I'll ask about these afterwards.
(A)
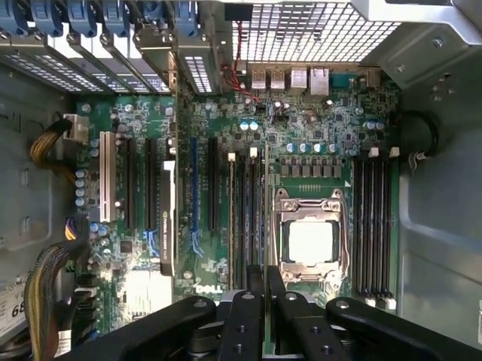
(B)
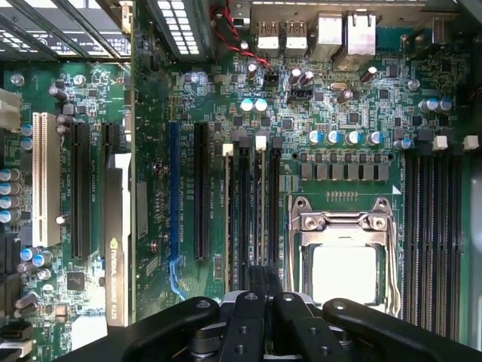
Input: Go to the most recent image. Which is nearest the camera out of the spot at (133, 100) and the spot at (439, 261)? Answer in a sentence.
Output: It's the spot at (133, 100).
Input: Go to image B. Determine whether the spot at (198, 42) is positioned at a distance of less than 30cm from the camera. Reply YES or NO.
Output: YES
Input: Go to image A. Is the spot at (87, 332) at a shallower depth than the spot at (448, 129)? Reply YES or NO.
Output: NO
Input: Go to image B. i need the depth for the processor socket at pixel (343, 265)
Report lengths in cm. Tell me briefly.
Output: Approximately 19.7cm.
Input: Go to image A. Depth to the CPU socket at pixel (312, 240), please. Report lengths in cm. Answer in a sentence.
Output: Its depth is about 29.0cm.
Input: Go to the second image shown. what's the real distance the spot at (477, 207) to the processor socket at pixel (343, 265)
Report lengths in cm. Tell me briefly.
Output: 10.2cm
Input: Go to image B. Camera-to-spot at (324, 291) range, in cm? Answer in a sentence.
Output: It's about 19.7cm away.
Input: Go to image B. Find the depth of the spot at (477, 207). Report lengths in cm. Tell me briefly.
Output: Roughly 20.2cm.
